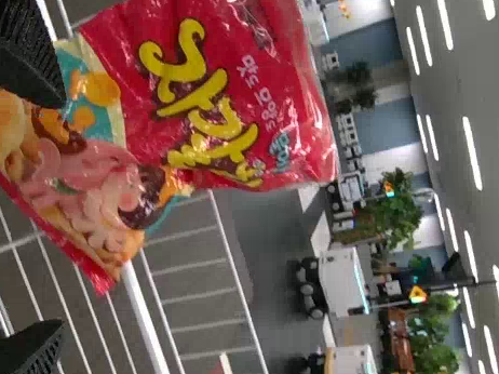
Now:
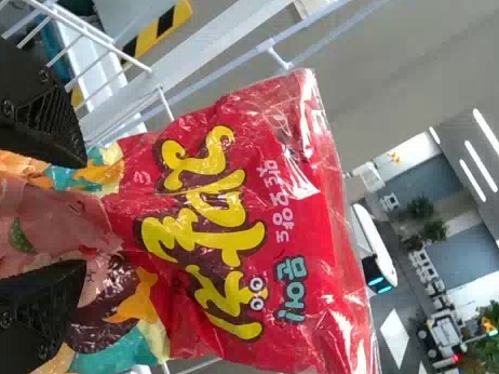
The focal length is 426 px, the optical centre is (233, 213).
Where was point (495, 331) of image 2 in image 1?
[392, 193]
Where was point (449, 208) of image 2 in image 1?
[384, 76]
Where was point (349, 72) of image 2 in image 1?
out of view
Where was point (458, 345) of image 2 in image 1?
[359, 201]
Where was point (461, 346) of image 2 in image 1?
[361, 202]
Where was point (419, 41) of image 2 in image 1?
out of view
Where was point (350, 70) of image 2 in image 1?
out of view
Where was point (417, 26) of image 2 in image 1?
out of view
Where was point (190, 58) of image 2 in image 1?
out of view
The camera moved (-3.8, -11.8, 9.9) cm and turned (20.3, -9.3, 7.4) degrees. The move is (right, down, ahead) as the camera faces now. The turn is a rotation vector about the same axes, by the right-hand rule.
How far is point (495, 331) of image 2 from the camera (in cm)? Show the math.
Match in image 1: (392, 193)
Lens distortion: small
Corrected for the turn = (392, 193) rotated by (-20.3, 9.3, -7.4) degrees = (492, 324)
Disparity in y = 324 - 331 = -7 px, too small to triangulate
Depth ~ 787.4 cm
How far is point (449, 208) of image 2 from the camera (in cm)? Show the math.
Match in image 1: (384, 76)
Lens distortion: small
Corrected for the turn = (384, 76) rotated by (-20.3, 9.3, -7.4) degrees = (446, 205)
Disparity in x = 446 - 449 = -3 px, too small to triangulate
Depth ~ 1161.2 cm
